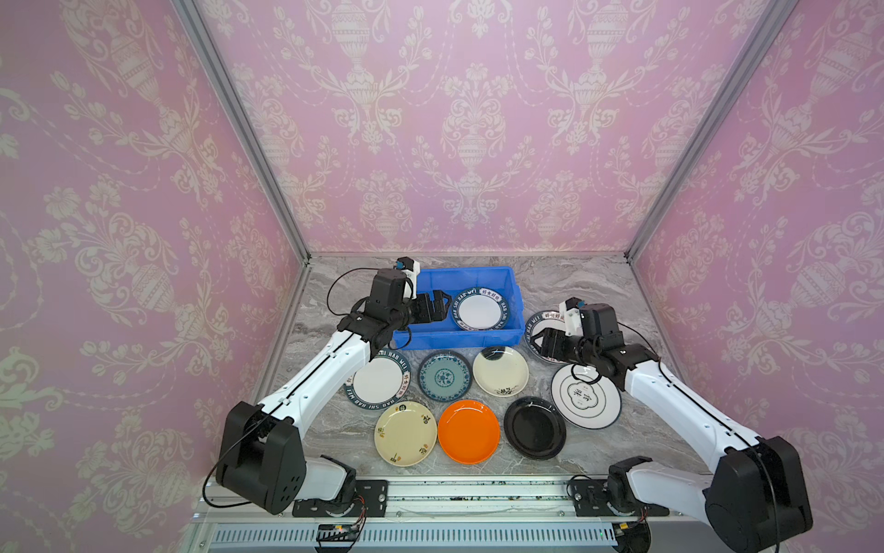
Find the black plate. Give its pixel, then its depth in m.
(535, 429), 1.136 m
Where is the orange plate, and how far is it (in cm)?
(468, 431), 83.0 cm
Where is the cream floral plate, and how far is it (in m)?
(405, 432), 0.848 m
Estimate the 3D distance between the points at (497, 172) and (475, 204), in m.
0.13
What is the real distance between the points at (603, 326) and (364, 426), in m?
0.61
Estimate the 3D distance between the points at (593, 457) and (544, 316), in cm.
39.9
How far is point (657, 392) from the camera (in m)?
0.53
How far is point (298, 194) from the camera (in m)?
1.08
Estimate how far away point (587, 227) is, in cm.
119.0
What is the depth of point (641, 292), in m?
1.19
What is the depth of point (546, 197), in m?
1.08
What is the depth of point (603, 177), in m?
1.03
